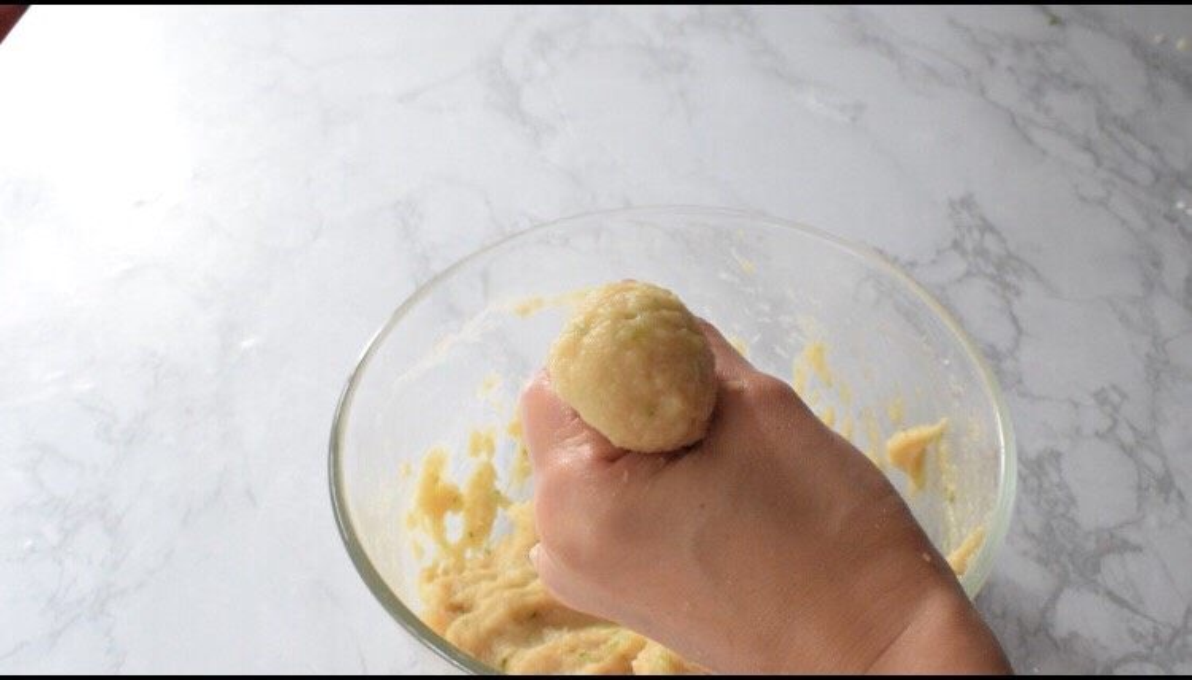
Q: Tell me the distance between the camera and the round dough ball seen at (636, 367). Measure in millimeters.
A: 567 millimetres
Q: Okay, how far behind the spot at (590, 469) does the spot at (105, 482) sit (millimeters)?
A: 177 millimetres
Q: Compute the depth of the clear glass bowl seen at (712, 285) in camera coordinates. Measure in millimeters.
A: 749 millimetres
Q: What's the camera's distance to the spot at (1024, 547) (millimeters)?
A: 719 millimetres
Q: Tell me the distance between the camera and the spot at (313, 356). Measure in millimeters.
A: 789 millimetres
